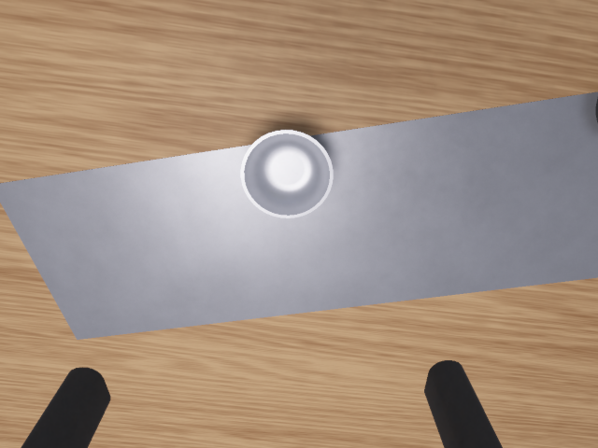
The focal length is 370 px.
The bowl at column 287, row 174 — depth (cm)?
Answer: 35.4
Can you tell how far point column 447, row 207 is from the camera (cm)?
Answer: 37.3
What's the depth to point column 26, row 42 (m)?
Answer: 0.308
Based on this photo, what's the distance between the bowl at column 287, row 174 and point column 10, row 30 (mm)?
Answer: 258
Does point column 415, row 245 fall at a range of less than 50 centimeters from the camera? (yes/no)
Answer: Yes
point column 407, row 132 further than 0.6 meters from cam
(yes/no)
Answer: No
